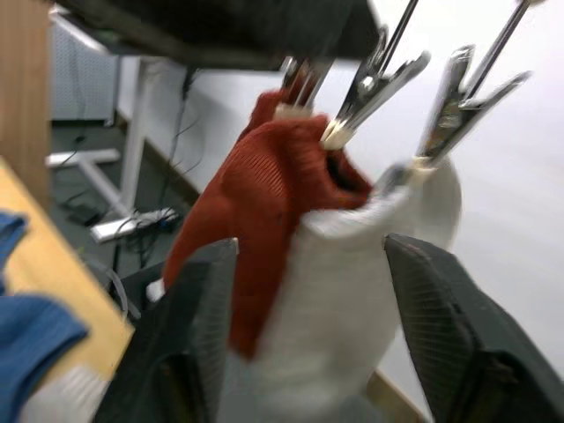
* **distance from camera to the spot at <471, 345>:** 0.06 meters
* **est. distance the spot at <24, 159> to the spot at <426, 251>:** 0.46 meters
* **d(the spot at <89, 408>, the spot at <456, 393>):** 0.21 meters
